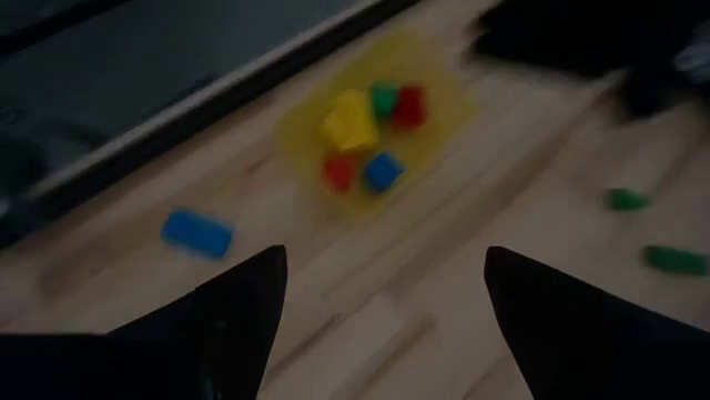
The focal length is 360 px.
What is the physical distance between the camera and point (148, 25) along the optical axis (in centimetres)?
130.2

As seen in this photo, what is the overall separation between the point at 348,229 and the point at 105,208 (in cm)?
23.7

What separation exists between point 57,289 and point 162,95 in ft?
3.653

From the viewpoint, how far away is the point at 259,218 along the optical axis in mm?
366

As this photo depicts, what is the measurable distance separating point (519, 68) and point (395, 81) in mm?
226

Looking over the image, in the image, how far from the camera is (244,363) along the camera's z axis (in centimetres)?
7.6

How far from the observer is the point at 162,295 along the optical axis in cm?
33.2

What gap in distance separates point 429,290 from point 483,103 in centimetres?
24.3

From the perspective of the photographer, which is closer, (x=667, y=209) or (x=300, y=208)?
(x=300, y=208)

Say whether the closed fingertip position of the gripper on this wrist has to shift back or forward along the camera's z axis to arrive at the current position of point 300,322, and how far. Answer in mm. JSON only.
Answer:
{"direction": "forward", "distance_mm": 239}

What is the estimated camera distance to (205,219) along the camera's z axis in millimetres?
355

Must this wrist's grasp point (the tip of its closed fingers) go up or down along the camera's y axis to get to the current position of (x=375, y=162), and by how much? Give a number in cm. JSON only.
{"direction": "up", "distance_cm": 6.1}

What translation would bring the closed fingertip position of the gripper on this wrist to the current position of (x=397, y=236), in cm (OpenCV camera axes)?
(3.3, 1.6, 27.9)

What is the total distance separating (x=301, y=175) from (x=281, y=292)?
293 millimetres

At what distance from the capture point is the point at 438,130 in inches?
16.94

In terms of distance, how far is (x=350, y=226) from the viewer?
0.382m

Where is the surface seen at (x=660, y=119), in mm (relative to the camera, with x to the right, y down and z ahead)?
(422, -117, 494)

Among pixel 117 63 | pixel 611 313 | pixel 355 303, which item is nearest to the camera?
pixel 611 313

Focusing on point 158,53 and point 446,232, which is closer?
point 446,232

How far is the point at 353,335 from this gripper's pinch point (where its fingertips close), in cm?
26.9

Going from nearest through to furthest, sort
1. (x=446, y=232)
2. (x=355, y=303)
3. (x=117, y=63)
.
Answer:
(x=355, y=303) → (x=446, y=232) → (x=117, y=63)

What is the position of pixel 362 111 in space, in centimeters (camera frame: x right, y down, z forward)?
(0.5, -9.7, 38.1)

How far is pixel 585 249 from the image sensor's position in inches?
16.77

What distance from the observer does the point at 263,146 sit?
1.268ft

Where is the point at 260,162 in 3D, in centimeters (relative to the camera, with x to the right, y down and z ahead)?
(-10.3, -4.3, 38.1)

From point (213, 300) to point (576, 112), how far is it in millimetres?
533
